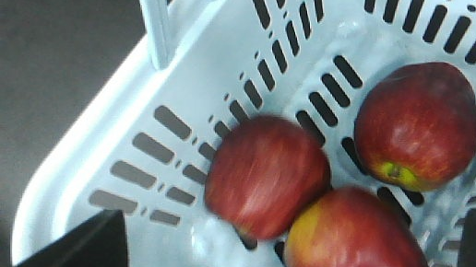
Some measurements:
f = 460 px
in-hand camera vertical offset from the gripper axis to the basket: 1.5 inches up
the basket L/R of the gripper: right
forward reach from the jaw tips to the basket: 8.6 inches
